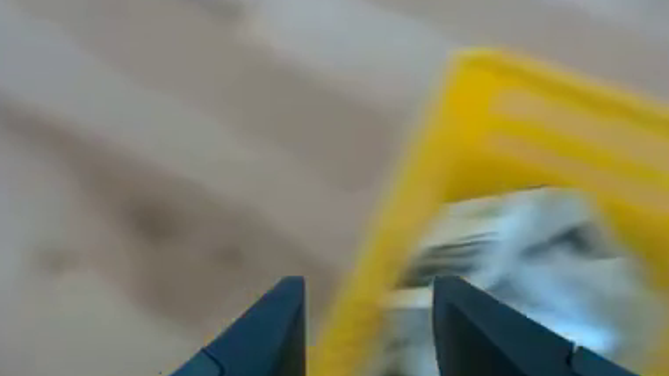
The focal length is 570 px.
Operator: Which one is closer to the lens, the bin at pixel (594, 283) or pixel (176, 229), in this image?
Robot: bin at pixel (594, 283)
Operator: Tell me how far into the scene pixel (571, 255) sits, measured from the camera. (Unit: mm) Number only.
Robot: 205
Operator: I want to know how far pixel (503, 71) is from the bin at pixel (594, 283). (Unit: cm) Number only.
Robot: 8.1
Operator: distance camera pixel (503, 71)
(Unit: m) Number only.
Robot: 0.199
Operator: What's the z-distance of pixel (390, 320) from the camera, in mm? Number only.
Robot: 201
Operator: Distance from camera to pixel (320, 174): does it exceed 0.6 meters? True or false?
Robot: false
